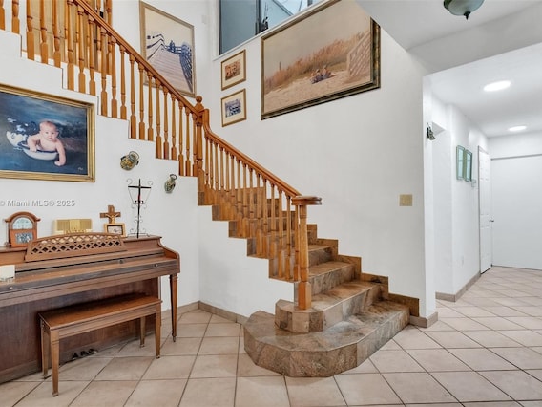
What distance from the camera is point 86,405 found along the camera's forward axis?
1.84 metres

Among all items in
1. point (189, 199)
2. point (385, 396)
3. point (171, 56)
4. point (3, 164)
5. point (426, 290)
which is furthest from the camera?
point (171, 56)

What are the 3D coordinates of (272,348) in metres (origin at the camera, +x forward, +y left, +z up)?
(2.24, -0.01, -1.09)

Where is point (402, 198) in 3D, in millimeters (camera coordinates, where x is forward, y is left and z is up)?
(3137, -1343, 53)

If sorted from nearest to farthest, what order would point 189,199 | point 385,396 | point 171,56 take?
point 385,396 → point 189,199 → point 171,56

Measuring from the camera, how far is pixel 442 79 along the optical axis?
10.8 ft

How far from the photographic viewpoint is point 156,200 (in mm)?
3287

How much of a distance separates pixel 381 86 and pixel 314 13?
1.44 m

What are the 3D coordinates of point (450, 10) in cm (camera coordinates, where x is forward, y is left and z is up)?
(205, -120, 129)

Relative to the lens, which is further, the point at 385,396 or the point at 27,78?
the point at 27,78

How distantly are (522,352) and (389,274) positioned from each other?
1154 mm

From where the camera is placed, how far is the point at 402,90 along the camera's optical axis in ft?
10.3

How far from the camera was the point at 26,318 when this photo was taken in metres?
2.18

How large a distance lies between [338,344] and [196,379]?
1.08 meters

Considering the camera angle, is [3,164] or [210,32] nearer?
[3,164]

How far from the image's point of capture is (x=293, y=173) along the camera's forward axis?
410 centimetres

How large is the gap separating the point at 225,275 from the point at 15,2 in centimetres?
301

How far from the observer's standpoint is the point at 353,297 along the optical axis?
285 cm

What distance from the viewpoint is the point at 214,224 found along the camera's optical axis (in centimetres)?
343

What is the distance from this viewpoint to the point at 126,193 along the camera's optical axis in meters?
3.07

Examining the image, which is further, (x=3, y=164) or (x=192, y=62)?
(x=192, y=62)

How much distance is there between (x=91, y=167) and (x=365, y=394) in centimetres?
299

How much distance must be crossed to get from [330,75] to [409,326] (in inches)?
116
